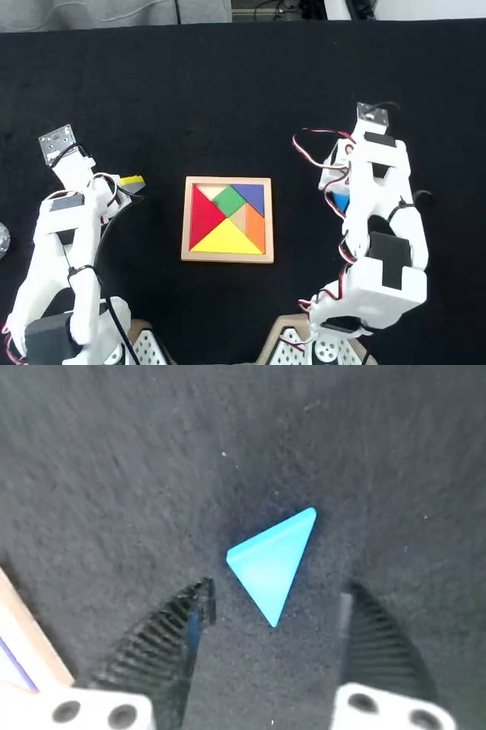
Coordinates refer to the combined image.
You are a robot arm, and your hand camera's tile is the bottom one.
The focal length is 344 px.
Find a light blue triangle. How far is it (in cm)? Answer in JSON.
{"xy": [271, 562], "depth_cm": 11.8}
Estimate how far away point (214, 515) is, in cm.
12.0
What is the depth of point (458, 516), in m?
0.115
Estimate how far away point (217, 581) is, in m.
0.131
